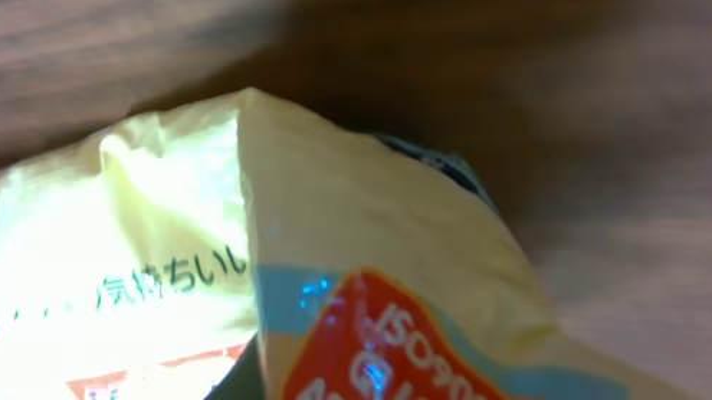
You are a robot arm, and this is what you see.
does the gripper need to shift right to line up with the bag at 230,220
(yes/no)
no
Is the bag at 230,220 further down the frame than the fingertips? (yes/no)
no
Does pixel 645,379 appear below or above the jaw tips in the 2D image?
below
